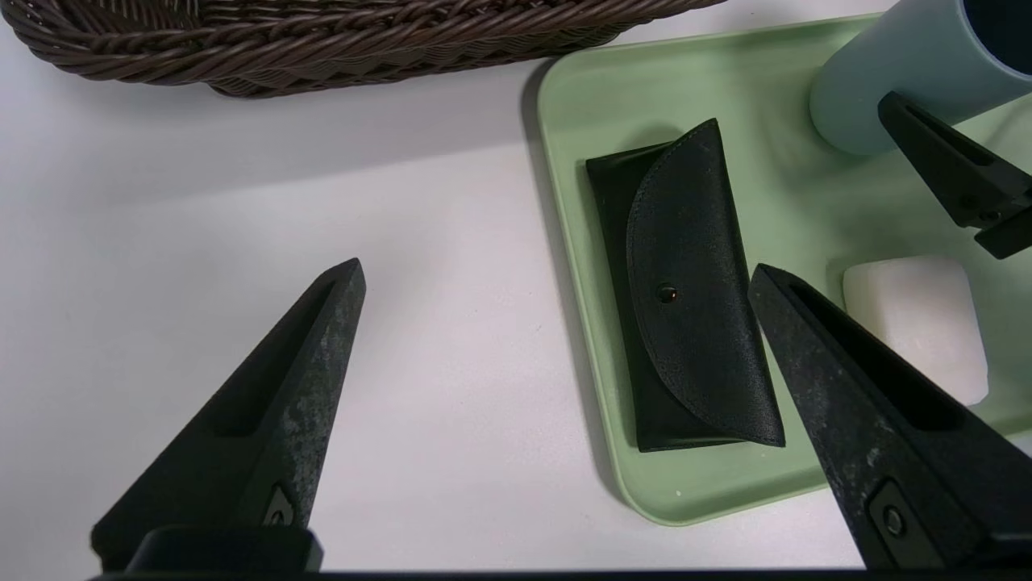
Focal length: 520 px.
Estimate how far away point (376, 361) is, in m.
0.276
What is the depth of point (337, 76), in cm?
27.1
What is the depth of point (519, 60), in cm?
30.1
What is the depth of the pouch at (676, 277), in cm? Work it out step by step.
True size ≈ 16.0 cm
Opposite edges: (648, 147), (712, 444)
Size in the image = √((712 - 648)² + (444 - 147)²) = 304 px
Depth = focal length · true size / size in the image = 520 · 16.0 / 304 = 27.4 cm
